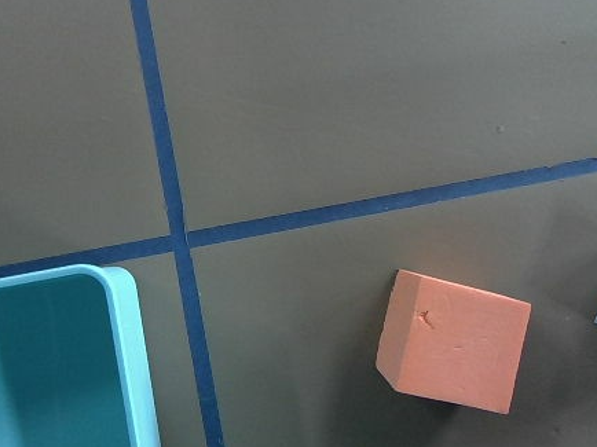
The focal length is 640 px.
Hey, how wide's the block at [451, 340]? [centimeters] 7.7 cm
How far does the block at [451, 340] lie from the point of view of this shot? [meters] 0.335 m
